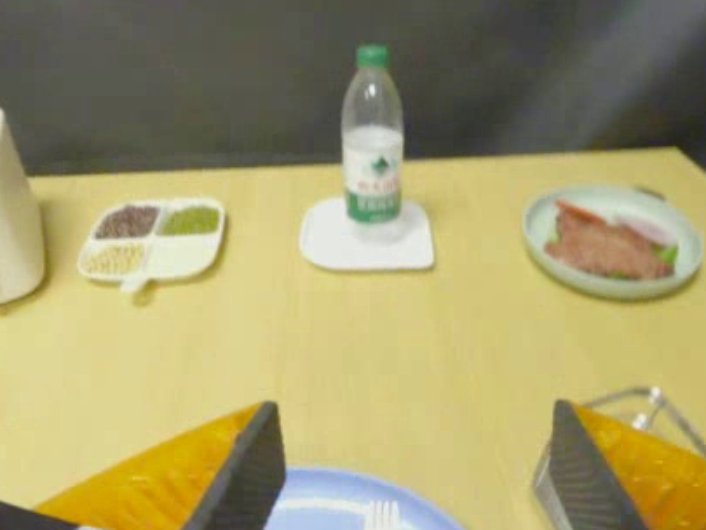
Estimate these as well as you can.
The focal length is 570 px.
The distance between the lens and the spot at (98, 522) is 0.09m.
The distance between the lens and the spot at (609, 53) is 0.76m.
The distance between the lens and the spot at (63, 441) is 0.40m.
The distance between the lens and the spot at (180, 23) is 0.71m.
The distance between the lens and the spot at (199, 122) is 0.81m.
